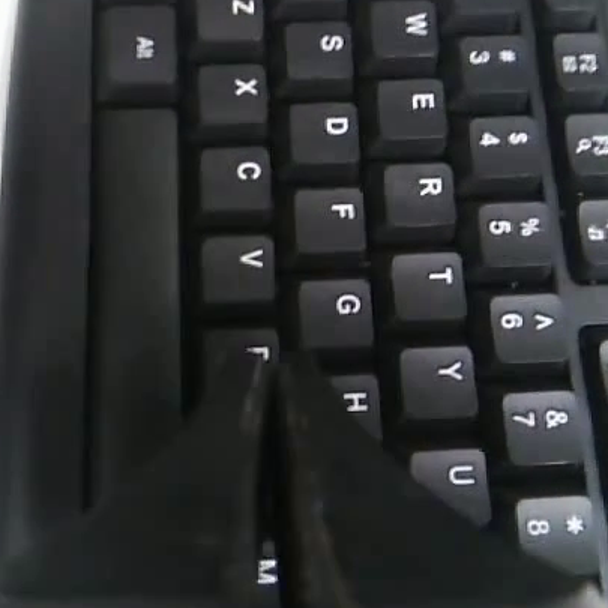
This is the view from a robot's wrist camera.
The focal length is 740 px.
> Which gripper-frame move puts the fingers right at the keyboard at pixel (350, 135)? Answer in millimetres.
right by 18; up by 39; forward by 53
